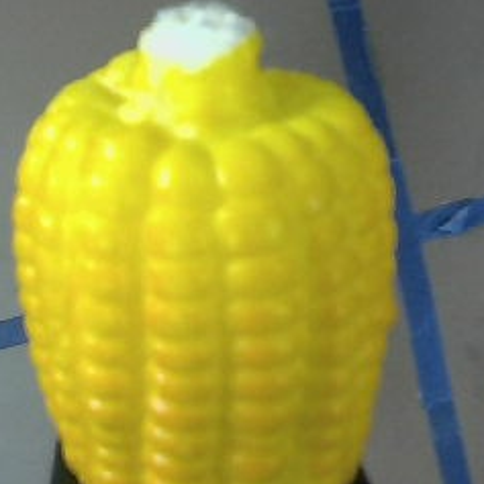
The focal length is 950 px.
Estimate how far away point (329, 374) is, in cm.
11.6
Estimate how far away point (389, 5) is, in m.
0.300
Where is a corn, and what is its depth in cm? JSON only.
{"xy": [203, 215], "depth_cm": 10.5}
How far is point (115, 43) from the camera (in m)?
0.303
